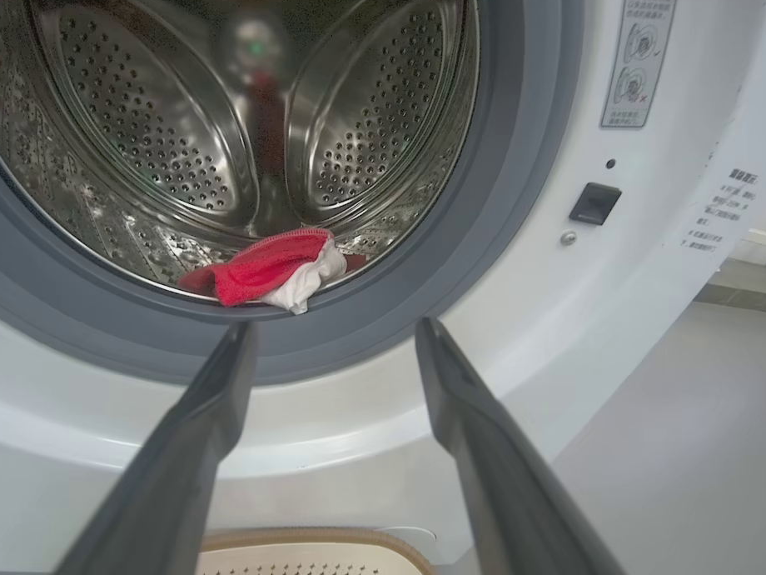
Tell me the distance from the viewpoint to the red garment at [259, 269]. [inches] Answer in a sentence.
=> The distance from the camera to the red garment at [259, 269] is 12.0 inches.
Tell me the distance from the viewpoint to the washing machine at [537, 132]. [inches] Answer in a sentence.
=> The distance from the camera to the washing machine at [537, 132] is 7.4 inches.
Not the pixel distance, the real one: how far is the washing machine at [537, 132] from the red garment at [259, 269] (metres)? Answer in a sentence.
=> The direct distance between the washing machine at [537, 132] and the red garment at [259, 269] works out to 0.200 metres.
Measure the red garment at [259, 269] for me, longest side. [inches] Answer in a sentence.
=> Judging from the image, the red garment at [259, 269] is about 4.0 inches long.
